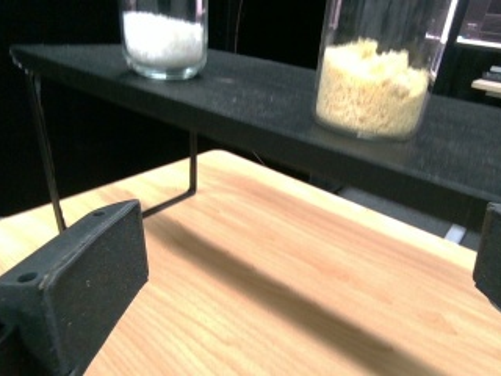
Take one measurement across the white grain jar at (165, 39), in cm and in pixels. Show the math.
True size ≈ 5.7 cm
Edges: (122, 39), (207, 39)
Size in the image = 207 − 122 = 85 px
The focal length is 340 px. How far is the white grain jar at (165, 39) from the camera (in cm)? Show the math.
Depth = focal length × true size / size in the image = 340 × 5.7 / 85 = 22.8 cm
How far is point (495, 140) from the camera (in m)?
0.189
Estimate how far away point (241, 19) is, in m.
1.396
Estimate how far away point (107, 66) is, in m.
0.264
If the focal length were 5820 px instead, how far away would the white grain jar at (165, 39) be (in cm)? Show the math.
Depth = focal length × true size / size in the image = 5820 × 5.7 / 85 = 390.3 cm
